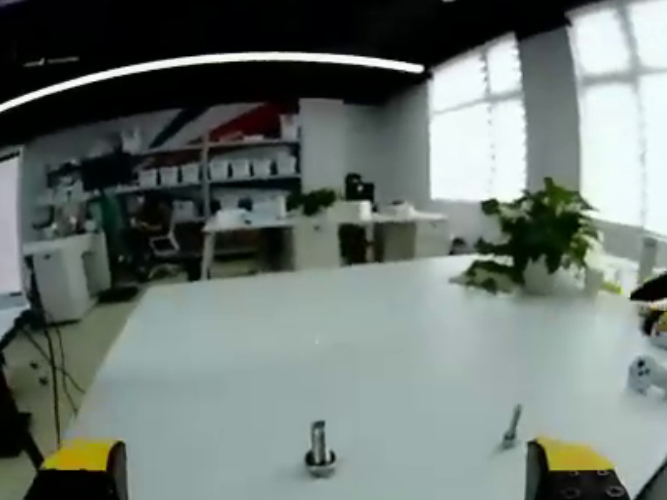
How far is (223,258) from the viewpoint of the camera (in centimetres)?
477.0

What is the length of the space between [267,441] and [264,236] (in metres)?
4.383

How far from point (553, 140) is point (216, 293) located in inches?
114.58

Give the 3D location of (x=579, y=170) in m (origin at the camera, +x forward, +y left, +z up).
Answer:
(2.265, -1.967, 0.697)

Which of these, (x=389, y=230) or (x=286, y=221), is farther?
(x=389, y=230)

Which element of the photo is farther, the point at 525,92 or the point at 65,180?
the point at 65,180

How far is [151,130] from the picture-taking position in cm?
489.9

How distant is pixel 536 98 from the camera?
2.614 m

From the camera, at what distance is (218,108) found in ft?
17.067

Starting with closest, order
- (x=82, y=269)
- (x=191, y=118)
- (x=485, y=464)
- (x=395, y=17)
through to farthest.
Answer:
(x=485, y=464) → (x=82, y=269) → (x=395, y=17) → (x=191, y=118)

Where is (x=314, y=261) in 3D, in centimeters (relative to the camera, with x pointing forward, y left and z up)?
(319.5, 17.3, -10.5)

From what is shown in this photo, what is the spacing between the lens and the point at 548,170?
8.516ft

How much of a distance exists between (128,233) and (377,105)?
443.3 cm

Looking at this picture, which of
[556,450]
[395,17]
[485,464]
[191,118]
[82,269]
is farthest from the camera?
[191,118]

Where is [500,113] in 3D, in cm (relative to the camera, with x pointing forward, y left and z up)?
(311.6, -169.1, 142.6)

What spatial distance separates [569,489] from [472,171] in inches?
157.65

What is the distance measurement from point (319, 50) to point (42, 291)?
3.889 meters

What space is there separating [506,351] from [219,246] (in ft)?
15.432

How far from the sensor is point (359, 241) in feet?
14.219

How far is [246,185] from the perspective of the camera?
17.318ft

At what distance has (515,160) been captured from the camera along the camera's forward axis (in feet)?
9.823

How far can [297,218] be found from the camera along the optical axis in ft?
10.852

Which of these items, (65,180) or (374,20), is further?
(65,180)
